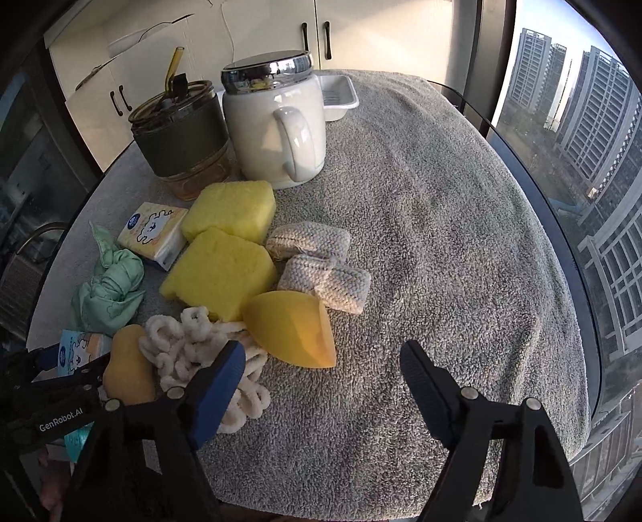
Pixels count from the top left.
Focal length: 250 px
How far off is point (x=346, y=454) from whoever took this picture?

About 111 millimetres.

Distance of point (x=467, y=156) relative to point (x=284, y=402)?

About 323 millimetres.

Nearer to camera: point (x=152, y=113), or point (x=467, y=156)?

Point (x=152, y=113).

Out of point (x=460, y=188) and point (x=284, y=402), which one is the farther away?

Point (x=460, y=188).

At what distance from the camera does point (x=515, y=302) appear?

About 145 millimetres.

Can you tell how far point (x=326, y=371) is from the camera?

About 137 millimetres.

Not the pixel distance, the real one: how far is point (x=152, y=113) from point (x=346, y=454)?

About 300 millimetres.

